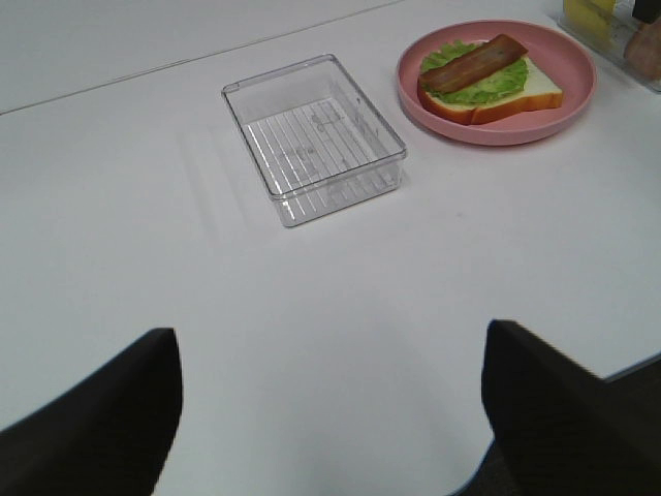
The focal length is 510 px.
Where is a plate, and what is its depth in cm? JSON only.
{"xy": [556, 54], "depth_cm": 58.7}
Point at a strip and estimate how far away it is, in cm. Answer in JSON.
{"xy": [503, 51], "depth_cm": 57.2}
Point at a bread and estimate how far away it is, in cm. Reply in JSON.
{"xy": [540, 93], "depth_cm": 53.3}
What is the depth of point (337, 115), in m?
0.581
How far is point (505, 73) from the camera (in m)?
0.555
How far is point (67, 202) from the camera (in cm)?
52.7
